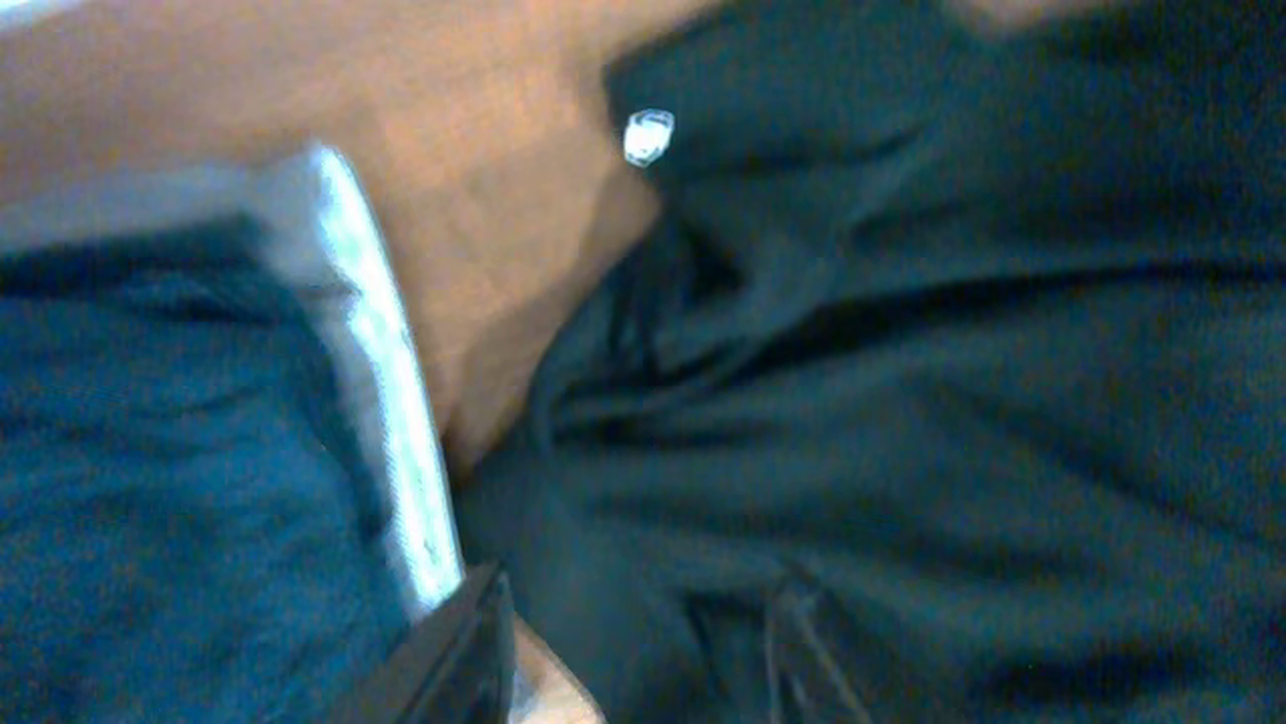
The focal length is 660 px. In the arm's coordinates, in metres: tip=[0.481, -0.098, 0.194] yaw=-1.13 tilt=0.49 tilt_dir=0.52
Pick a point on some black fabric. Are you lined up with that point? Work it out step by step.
Black fabric: pixel (909, 385)
Going straight down, the gripper lands at: (658, 453)
Gap right in the image ≈ 0.111 m
Gap up in the image ≈ 0.032 m
Image right, in the arm's axes = (cos(yaw), sin(yaw)) = (cos(-1.13), sin(-1.13)) = (0.427, -0.904)
Image up, in the arm's axes = (-sin(yaw), cos(yaw)) = (0.904, 0.427)
Move = gap right * image right + gap up * image up = 0.111 * (0.427, -0.904) + 0.032 * (0.904, 0.427) = (0.076, -0.087) m
Goal = tip + move = (0.481, -0.098) + (0.076, -0.087) = (0.557, -0.185) m
Length of the move = sqrt(0.076^2 + (-0.087)^2) = 0.116 m
Lined up (within 0.02 m)? 0.116 >= 0.02, so no
